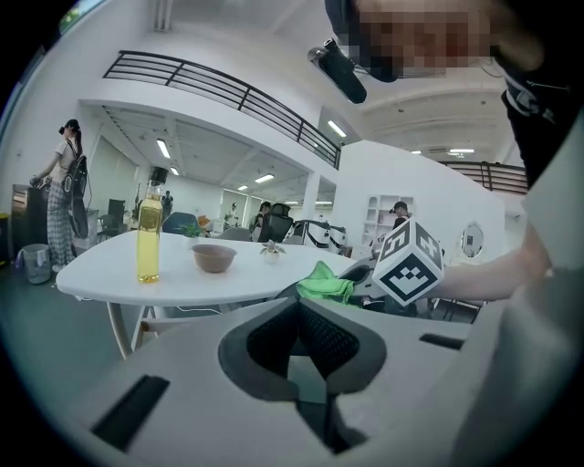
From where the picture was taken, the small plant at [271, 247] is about 0.451 m away.
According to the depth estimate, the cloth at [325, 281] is 0.245 m from the camera.
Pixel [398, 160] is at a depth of 2.355 m.
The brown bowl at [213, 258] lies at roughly 0.278 m from the camera.
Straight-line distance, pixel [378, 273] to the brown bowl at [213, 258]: 0.311 m.
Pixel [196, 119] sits 1.507 m from the camera.
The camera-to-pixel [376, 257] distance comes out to 0.201 m.
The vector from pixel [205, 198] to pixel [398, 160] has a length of 6.441 m.
